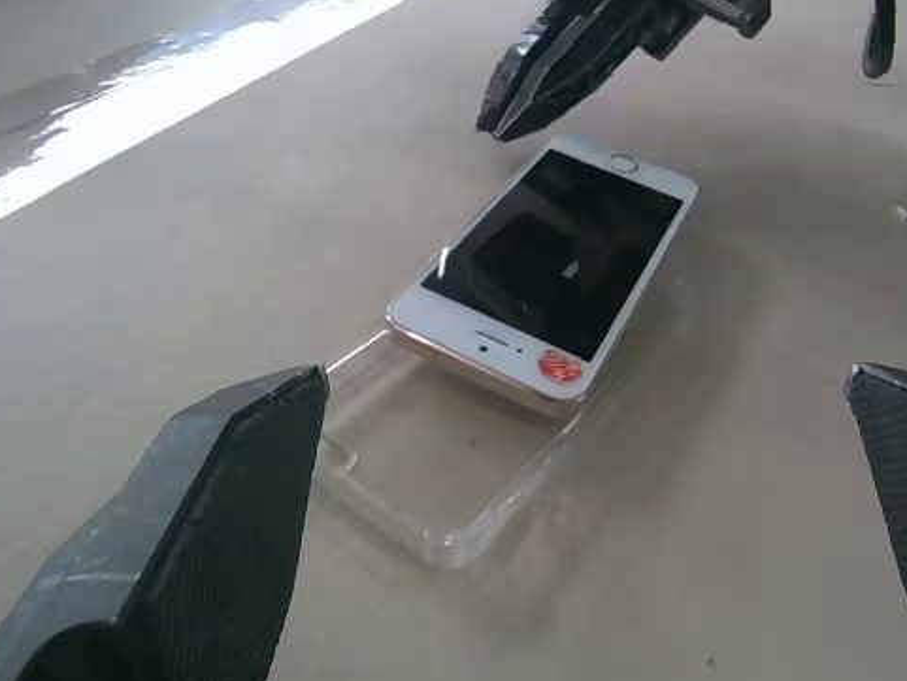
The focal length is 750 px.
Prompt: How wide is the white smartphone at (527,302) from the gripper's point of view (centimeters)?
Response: 5.6 centimeters, roughly.

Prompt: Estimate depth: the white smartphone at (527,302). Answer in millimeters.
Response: 205 millimeters or so.

